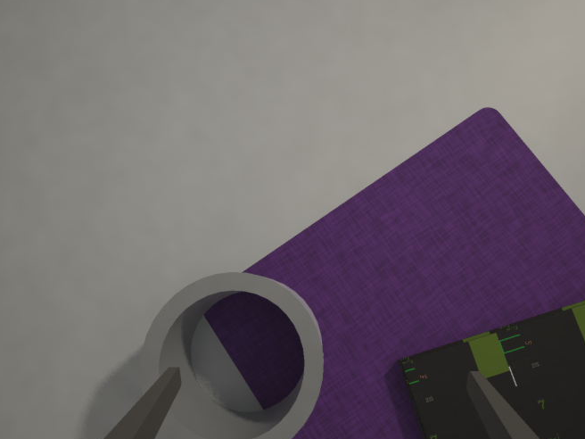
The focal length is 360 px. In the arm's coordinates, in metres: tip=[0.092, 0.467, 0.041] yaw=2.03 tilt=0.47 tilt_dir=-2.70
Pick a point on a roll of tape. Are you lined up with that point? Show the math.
Roll of tape: pixel (194, 407)
Where the gripper would land: (320, 332)
Gap right in the picture ≈ -0.071 m
Gap up in the picture ≈ -0.041 m
Picture right, in the arm's axes = (cos(yaw), sin(yaw)) = (cos(2.03), sin(2.03)) = (-0.443, 0.896)
Picture up, in the arm's axes = (-sin(yaw), cos(yaw)) = (-0.896, -0.443)
Move = gap right · picture right + gap up · picture up = -0.071 · (-0.443, 0.896) + (-0.041) · (-0.896, -0.443) = (0.068, -0.045) m
Goal = tip + move = (0.092, 0.467) + (0.068, -0.045) = (0.160, 0.422) m
Length of the move = √(0.068² + (-0.045)²) = 0.082 m
Lined up (within 0.02 m)? 0.082 ≥ 0.02, so no
